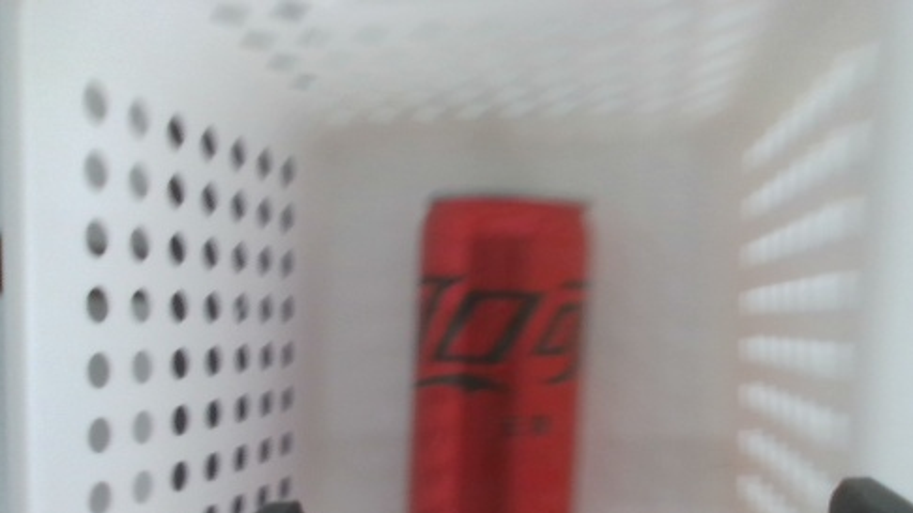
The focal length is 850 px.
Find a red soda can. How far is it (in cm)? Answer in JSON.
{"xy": [498, 468], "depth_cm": 22.6}
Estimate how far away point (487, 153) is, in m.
0.28
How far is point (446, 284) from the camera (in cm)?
22.5
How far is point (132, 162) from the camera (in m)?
0.20
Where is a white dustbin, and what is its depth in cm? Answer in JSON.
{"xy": [803, 282], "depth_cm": 22.8}
